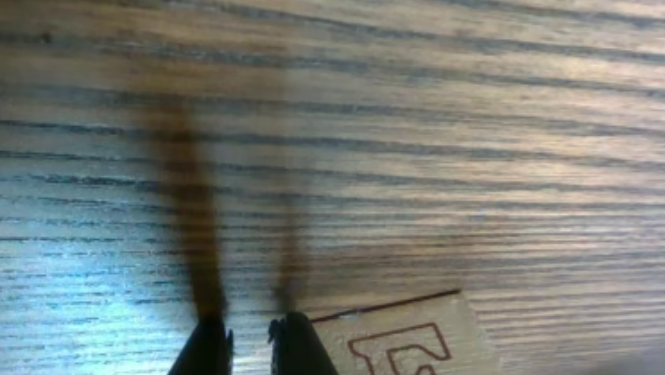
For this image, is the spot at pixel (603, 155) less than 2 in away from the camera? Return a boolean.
false
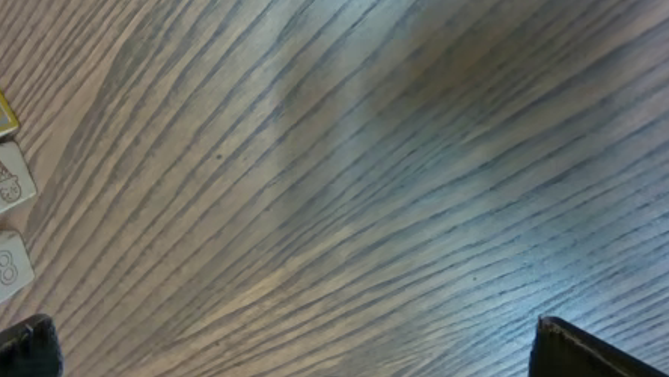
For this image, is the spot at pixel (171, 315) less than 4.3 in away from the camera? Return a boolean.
false
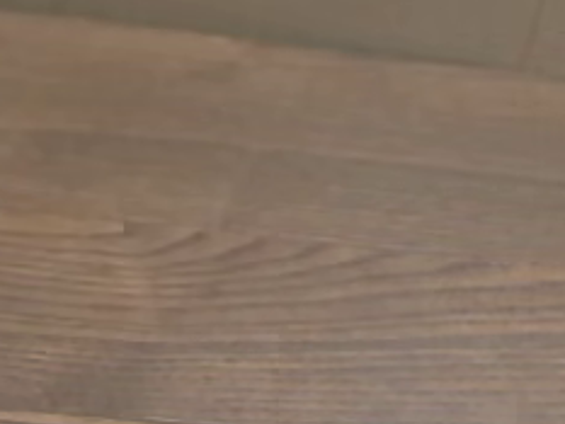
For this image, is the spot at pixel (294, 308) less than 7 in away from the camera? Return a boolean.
false
